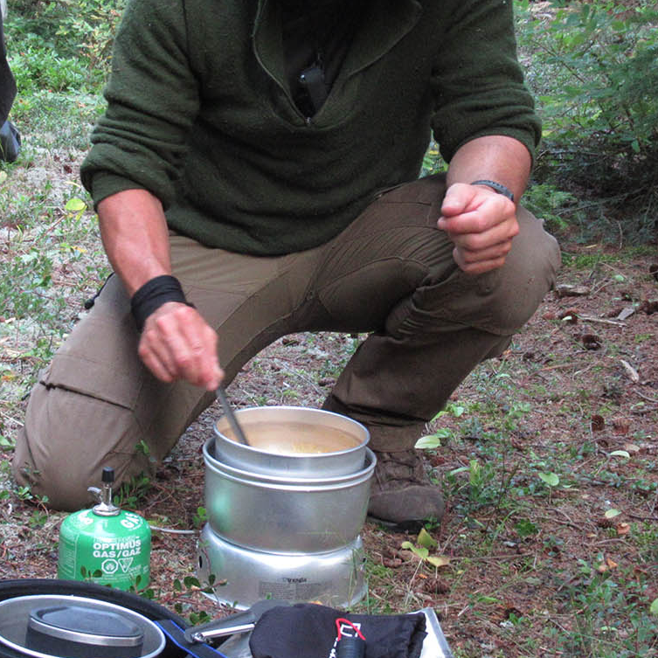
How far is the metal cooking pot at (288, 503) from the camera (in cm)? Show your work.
Edges: (204, 494), (367, 504)
Real size ≈ 32.6 cm
Size in the image = √((367 − 204)² + (504 − 494)²) = 163 px
Focal length ≈ 1170 px
Depth = focal length × real size ÷ size in the image = 1170 × 32.6 ÷ 163 = 234.0 cm
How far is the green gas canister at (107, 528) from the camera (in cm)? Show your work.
Edges: (106, 467), (106, 585)
Real size ≈ 23.1 cm
Size in the image = 585 − 467 = 118 px
Depth = focal length × real size ÷ size in the image = 1170 × 23.1 ÷ 118 = 229.0 cm
